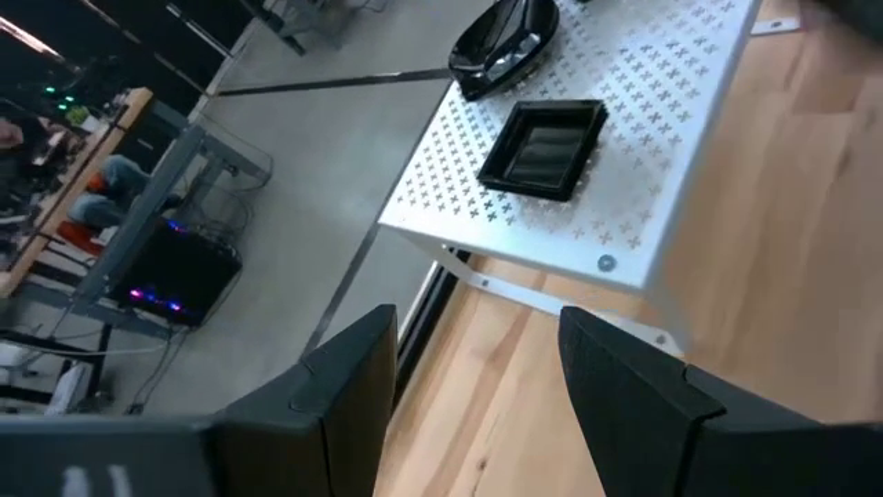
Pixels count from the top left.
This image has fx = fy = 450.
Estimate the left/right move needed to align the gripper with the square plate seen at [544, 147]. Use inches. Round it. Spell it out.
Right by two inches.

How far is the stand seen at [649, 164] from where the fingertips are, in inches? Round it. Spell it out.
Seven inches.

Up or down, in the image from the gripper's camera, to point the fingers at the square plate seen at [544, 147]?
Up.

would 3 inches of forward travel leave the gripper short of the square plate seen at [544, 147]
Yes.

